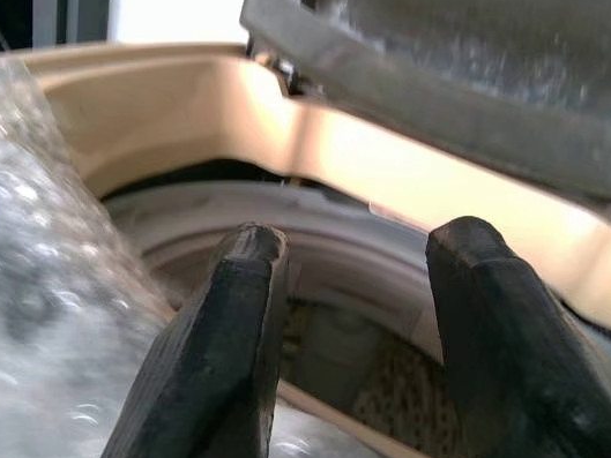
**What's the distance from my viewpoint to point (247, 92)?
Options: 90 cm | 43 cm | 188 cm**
43 cm

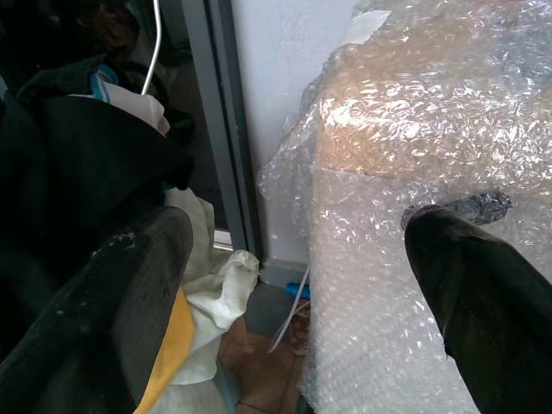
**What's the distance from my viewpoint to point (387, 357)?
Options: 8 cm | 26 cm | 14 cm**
26 cm

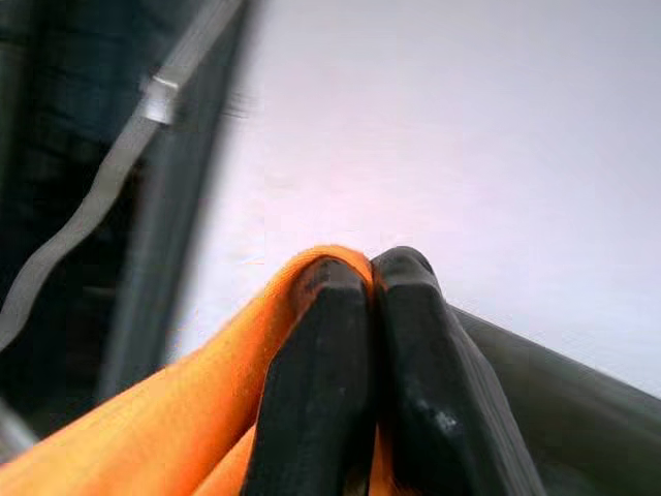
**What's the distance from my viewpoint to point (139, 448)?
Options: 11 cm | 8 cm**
8 cm

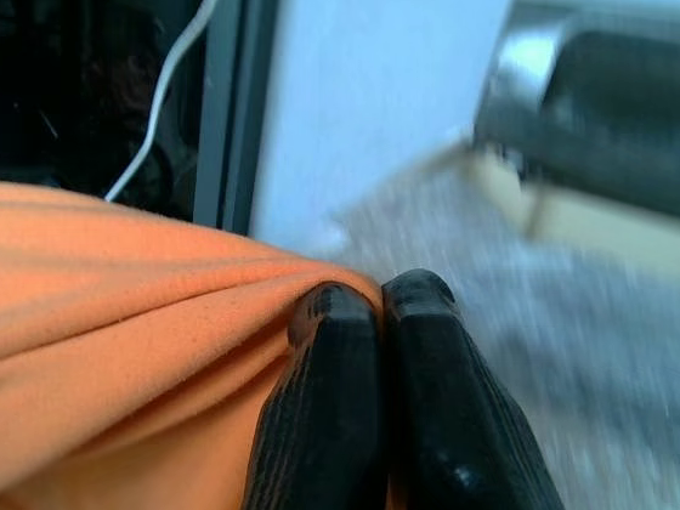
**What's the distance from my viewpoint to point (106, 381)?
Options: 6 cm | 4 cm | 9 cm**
9 cm

